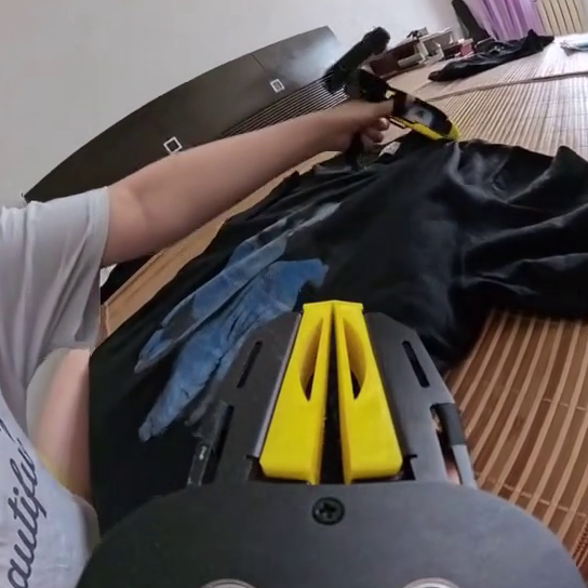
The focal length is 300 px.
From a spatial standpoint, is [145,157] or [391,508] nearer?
[391,508]

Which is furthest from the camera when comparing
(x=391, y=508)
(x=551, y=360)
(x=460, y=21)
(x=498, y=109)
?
(x=460, y=21)

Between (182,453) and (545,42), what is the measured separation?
1480 mm

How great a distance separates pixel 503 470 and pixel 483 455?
0.54 inches

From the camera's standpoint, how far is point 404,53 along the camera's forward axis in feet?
5.180

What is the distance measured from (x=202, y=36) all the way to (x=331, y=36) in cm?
90.7

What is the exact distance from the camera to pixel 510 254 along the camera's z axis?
18.9 cm

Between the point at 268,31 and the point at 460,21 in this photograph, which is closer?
the point at 268,31

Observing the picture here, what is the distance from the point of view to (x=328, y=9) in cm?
154.2

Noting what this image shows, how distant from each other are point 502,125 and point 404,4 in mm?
2881

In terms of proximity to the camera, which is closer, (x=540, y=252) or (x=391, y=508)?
(x=391, y=508)

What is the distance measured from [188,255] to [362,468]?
0.748 m

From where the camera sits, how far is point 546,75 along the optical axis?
0.394m

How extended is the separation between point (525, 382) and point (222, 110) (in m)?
1.662

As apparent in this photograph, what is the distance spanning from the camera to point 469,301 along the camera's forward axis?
0.191 m

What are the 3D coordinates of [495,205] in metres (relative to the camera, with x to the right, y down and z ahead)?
(0.184, -0.079, 0.230)

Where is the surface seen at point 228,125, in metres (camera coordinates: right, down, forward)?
(-0.356, -0.850, 1.399)

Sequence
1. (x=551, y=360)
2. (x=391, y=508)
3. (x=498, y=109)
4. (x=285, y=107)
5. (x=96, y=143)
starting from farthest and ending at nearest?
(x=285, y=107)
(x=96, y=143)
(x=498, y=109)
(x=551, y=360)
(x=391, y=508)

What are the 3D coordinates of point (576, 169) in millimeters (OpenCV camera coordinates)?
(267, -115, 191)

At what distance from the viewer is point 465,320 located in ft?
0.612

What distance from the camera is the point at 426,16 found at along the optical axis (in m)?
2.015

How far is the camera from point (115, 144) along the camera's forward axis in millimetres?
1172

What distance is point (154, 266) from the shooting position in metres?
0.865
